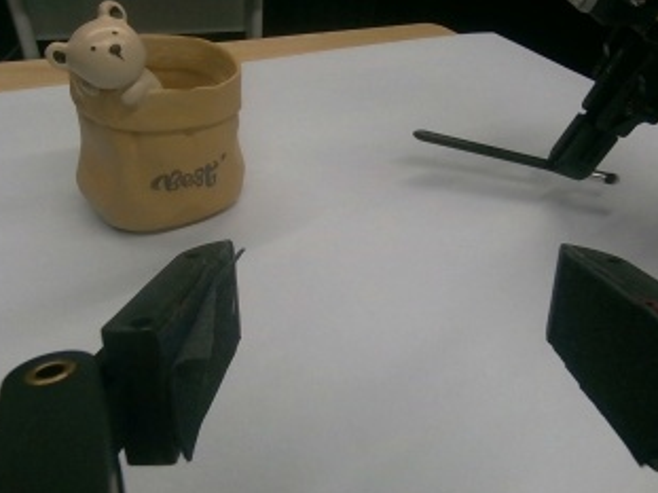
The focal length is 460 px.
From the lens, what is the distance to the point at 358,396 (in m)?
0.19

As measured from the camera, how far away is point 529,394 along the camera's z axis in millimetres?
203

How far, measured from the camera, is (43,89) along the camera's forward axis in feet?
1.11

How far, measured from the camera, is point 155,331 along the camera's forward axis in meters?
0.07

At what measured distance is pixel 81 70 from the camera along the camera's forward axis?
0.593 feet

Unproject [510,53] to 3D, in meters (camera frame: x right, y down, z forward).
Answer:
(0.232, -0.245, 0.573)

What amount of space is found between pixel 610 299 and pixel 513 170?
29.6cm

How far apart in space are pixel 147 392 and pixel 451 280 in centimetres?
20.6

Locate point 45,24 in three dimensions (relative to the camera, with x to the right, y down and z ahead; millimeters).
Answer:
(-831, -653, 1372)

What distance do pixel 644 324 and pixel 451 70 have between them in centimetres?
47.5

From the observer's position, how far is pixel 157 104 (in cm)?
20.1

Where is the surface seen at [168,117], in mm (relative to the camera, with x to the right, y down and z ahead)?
(-71, -57, 206)

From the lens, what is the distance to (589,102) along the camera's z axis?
299mm

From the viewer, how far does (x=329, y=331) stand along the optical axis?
213 mm

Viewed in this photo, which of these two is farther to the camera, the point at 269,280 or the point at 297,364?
the point at 269,280

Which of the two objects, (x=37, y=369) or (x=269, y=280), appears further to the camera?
(x=269, y=280)

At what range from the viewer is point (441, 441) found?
180mm

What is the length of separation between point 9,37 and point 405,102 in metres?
1.61

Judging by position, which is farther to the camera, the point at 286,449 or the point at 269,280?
the point at 269,280

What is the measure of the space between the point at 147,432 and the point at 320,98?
0.36 m

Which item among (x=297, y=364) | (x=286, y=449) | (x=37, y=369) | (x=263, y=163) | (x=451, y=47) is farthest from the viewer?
(x=451, y=47)

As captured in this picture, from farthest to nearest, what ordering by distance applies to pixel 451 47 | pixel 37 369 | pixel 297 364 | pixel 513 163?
pixel 451 47, pixel 513 163, pixel 297 364, pixel 37 369

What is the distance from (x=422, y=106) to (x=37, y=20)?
142.1 cm
